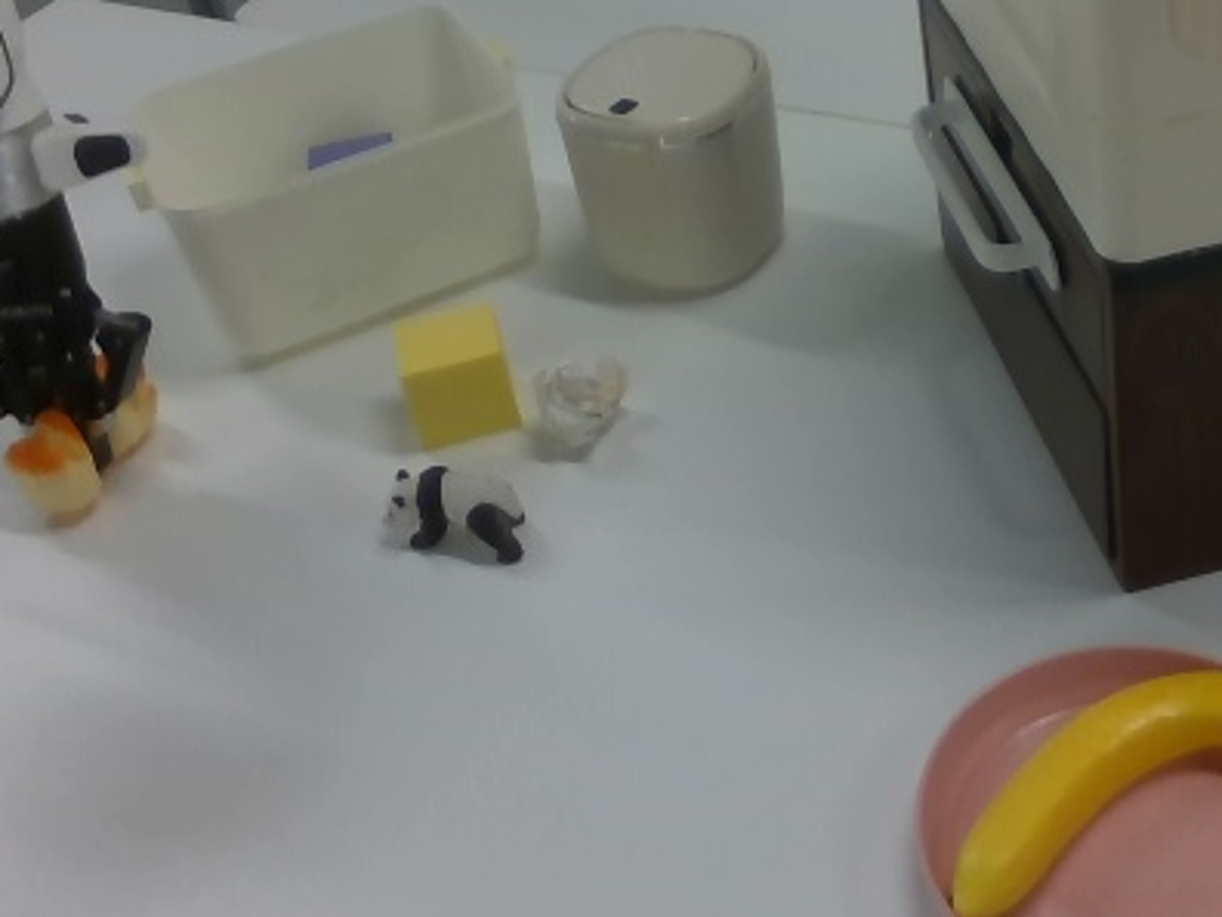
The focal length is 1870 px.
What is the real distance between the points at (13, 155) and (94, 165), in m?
0.050
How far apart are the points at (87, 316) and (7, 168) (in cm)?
10.6
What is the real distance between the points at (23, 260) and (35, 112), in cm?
8.6
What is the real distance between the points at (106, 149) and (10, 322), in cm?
12.2
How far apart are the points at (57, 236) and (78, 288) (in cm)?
3.6
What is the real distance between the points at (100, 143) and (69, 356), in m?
0.132
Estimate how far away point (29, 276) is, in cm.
108.3
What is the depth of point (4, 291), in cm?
108.0
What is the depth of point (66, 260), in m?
1.103
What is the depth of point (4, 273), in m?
1.077
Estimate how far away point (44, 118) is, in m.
1.083
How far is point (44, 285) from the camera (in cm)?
109.1
